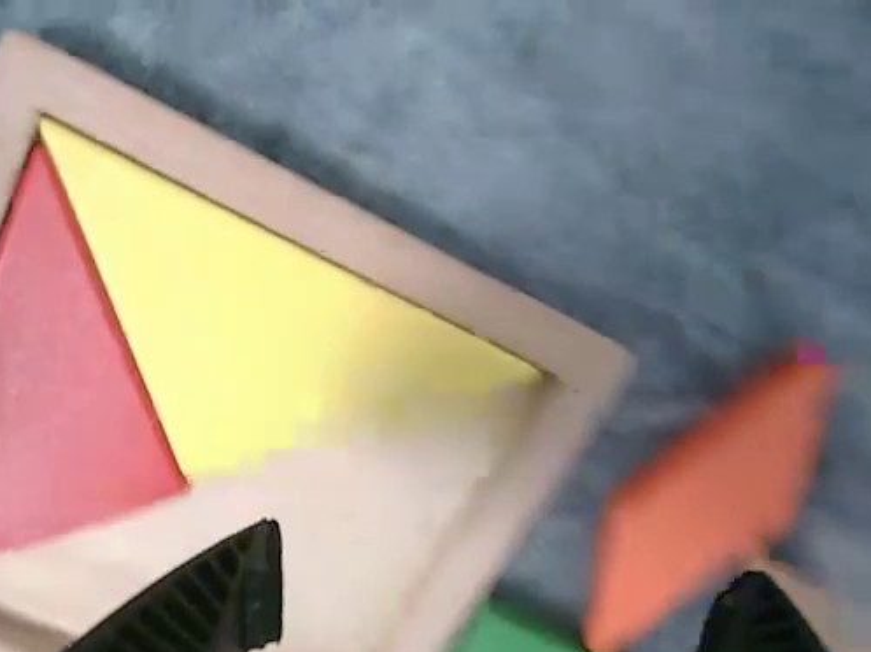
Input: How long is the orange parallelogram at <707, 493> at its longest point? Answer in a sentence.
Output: From one end to the other, the orange parallelogram at <707, 493> is roughly 6.1 cm.
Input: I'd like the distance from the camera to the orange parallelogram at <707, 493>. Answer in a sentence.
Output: The scene depth at the orange parallelogram at <707, 493> is 15.4 cm.
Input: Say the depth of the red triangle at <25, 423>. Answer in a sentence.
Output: The scene depth at the red triangle at <25, 423> is 15.2 cm.
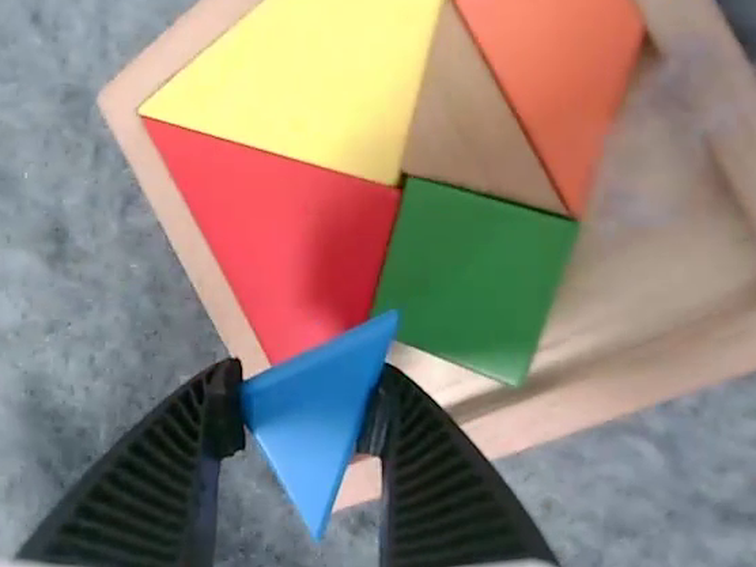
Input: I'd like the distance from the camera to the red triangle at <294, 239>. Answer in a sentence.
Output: The scene depth at the red triangle at <294, 239> is 14.2 cm.
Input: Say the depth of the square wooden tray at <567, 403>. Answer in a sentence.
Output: The scene depth at the square wooden tray at <567, 403> is 12.5 cm.
